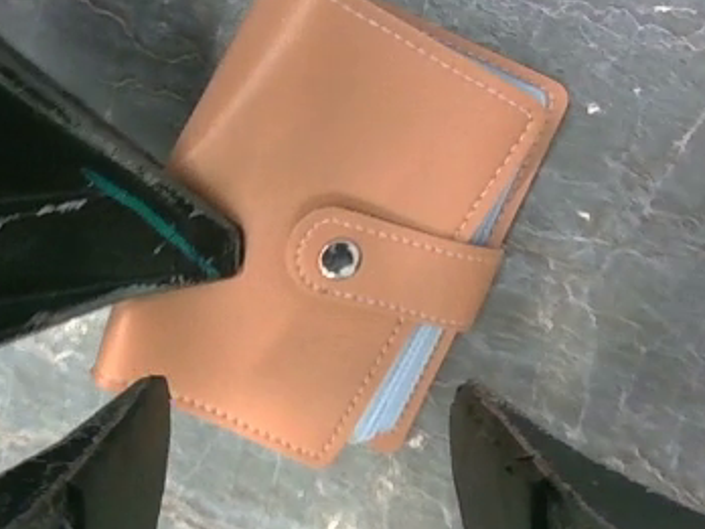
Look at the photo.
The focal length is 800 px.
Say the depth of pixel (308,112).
17 cm.
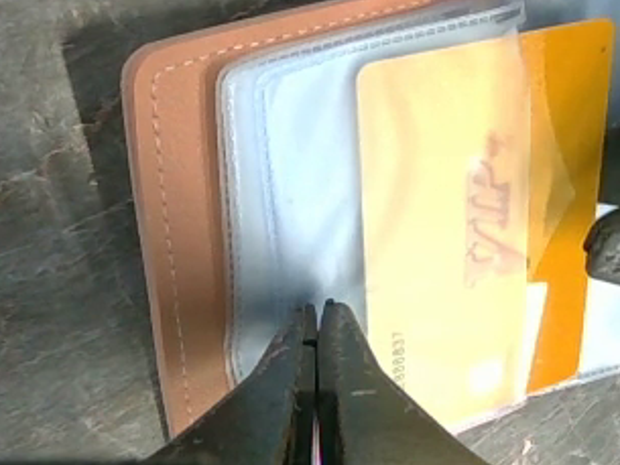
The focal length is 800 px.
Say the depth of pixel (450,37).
14 cm.
